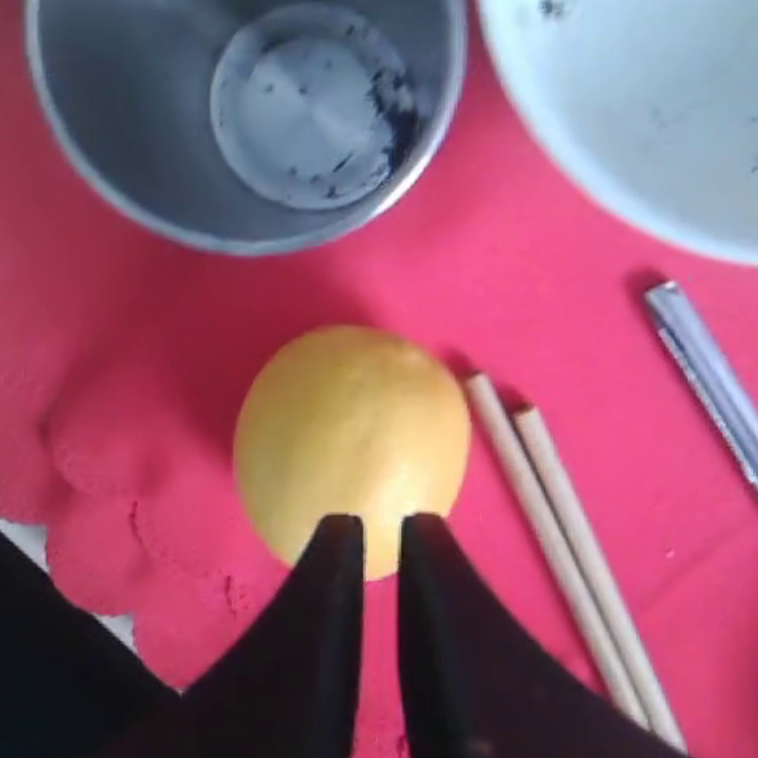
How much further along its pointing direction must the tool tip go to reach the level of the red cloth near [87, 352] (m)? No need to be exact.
Roughly 0.11 meters ahead of the tips.

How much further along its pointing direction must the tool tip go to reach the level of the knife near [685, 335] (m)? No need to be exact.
Roughly 0.10 meters ahead of the tips.

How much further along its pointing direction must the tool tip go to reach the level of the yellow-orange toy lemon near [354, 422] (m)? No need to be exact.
Roughly 0.06 meters ahead of the tips.

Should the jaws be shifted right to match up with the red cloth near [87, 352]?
Nope

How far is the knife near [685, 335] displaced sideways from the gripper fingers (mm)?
83 millimeters to the right or so.

